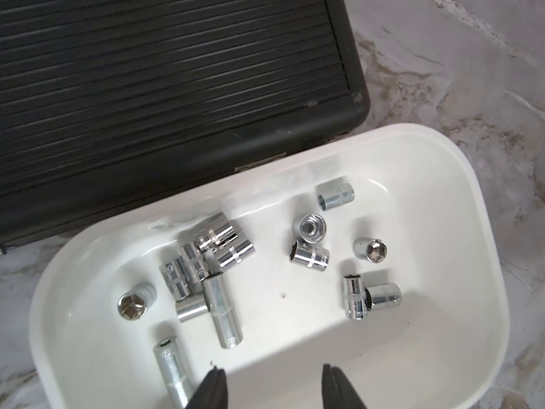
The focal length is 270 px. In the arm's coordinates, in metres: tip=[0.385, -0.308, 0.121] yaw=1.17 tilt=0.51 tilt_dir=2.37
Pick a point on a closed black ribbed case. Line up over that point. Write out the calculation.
Closed black ribbed case: at (106, 86)
Going straight down, the gripper lands at: (248, 305)
Error right in the picture ≈ -0.071 m
Error up in the picture ≈ 0.113 m
Picture right, in the arm's axes = (cos(yaw), sin(yaw)) = (cos(1.17), sin(1.17)) = (0.390, 0.921)
Picture up, in the arm's axes = (-sin(yaw), cos(yaw)) = (-0.921, 0.390)
Move = error right · picture right + error up · picture up = -0.071 · (0.390, 0.921) + 0.113 · (-0.921, 0.390) = (-0.132, -0.021) m
Target = tip + move = (0.385, -0.308) + (-0.132, -0.021) = (0.253, -0.329) m
Distance to move = √((-0.132)² + (-0.021)²) = 0.134 m
Lined up before moving (within 0.02 m)? 0.134 ≥ 0.02, so no
